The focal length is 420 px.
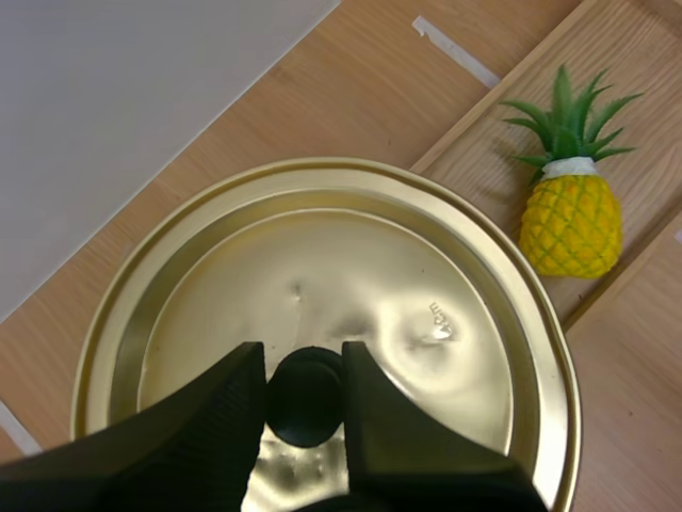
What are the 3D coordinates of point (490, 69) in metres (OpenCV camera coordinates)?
(0.114, -0.147, 0.330)

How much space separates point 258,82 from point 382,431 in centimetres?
33.0

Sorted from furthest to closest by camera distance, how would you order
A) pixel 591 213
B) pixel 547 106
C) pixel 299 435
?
pixel 547 106 > pixel 591 213 > pixel 299 435

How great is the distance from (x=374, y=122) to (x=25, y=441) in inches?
14.18

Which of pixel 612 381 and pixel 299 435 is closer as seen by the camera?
pixel 299 435

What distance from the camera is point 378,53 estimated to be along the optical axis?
13.28 inches

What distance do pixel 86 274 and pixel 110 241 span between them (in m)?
0.031

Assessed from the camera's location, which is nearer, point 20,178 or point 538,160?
point 538,160

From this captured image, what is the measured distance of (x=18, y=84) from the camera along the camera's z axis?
0.352 m

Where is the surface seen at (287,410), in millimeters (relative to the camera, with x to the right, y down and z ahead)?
(-18, 45, 118)

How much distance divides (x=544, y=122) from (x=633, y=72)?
0.372 feet

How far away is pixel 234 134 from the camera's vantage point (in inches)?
13.16

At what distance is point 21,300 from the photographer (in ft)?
1.052

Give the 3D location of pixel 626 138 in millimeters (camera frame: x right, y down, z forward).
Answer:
(208, -86, 307)

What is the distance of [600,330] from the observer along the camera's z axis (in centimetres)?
29.5

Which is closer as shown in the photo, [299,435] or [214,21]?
[299,435]

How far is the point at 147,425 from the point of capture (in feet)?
0.241

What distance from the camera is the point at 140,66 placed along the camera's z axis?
1.142ft

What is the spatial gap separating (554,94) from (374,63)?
0.143 metres

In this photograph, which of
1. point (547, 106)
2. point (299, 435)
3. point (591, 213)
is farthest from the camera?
point (547, 106)

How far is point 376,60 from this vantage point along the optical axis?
337mm

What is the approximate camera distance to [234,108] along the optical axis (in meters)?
0.337

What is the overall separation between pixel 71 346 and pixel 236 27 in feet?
0.950
